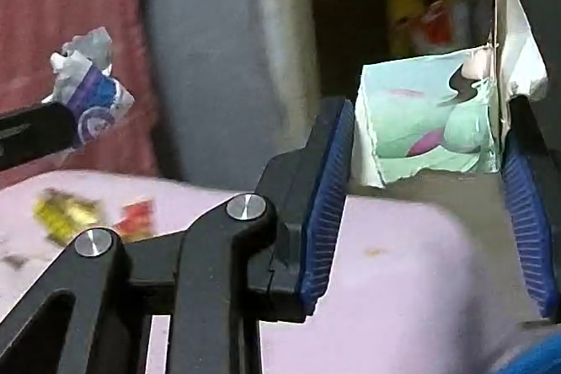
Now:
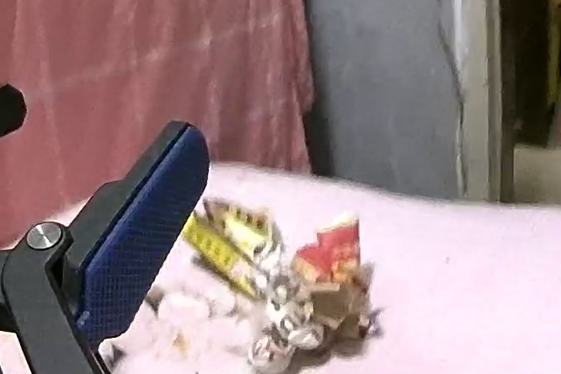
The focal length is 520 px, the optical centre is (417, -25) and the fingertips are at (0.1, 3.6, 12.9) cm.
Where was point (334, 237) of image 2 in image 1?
[134, 212]
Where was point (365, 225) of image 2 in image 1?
[160, 204]
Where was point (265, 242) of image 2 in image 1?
[95, 220]
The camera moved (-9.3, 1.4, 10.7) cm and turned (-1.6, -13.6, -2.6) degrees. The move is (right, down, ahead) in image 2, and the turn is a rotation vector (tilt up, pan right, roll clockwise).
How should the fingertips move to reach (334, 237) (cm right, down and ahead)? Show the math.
Same point in image 1: (134, 212)
Lens distortion: too large to triangulate
Depth ≈ 26.4 cm
Right of the camera ≈ -4.7 cm
Down from the camera ≈ 14.8 cm
Offset = (right, down, depth) - fingertips = (-4.7, 14.8, 26.4) - (0.1, 3.6, 12.9) = (-4.8, 11.2, 13.5) cm
Between the fingers? no
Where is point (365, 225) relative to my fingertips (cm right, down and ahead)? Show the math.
Same point in image 1: (160, 204)
Lens distortion: too large to triangulate
Depth ≈ 33.3 cm
Right of the camera ≈ -3.6 cm
Down from the camera ≈ 17.5 cm
Offset = (right, down, depth) - fingertips = (-3.6, 17.5, 33.3) - (0.1, 3.6, 12.9) = (-3.7, 13.9, 20.4) cm
Between the fingers? no
